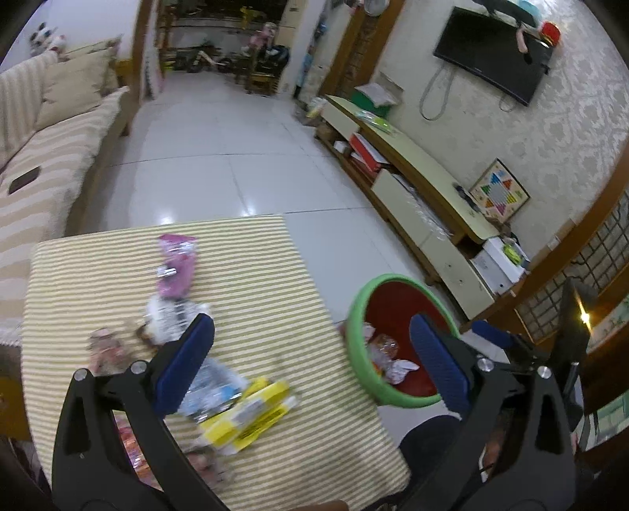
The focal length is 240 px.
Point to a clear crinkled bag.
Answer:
(214, 389)

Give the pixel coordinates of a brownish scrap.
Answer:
(104, 342)

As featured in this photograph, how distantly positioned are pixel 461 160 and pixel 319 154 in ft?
3.415

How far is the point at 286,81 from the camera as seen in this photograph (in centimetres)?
251.7

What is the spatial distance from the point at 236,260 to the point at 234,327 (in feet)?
0.391

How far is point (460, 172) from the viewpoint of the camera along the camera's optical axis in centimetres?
128.0

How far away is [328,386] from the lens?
0.971 ft

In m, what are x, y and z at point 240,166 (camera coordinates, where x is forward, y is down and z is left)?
(1.356, -0.485, 0.436)

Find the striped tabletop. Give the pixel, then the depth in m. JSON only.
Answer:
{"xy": [275, 252], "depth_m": 0.427}

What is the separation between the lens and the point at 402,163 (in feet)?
3.994

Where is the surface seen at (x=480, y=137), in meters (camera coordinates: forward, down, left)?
(1.091, -0.663, -1.016)

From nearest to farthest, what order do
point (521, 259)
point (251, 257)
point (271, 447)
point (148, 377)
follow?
1. point (148, 377)
2. point (271, 447)
3. point (251, 257)
4. point (521, 259)

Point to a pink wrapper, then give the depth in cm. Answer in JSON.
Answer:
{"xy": [177, 263], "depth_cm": 25.9}

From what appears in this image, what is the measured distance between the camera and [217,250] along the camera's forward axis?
1.270 feet

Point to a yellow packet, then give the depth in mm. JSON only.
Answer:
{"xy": [248, 417], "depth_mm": 207}

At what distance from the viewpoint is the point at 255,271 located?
389 millimetres

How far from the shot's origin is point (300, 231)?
3.772 feet

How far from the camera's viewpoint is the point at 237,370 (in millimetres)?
274

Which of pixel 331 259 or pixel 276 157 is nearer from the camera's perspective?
pixel 331 259

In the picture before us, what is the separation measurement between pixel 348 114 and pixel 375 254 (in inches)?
40.50

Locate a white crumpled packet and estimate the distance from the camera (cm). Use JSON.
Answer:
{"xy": [165, 315], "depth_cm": 24.7}

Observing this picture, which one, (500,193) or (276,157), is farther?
(276,157)

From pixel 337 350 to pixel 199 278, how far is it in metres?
0.237
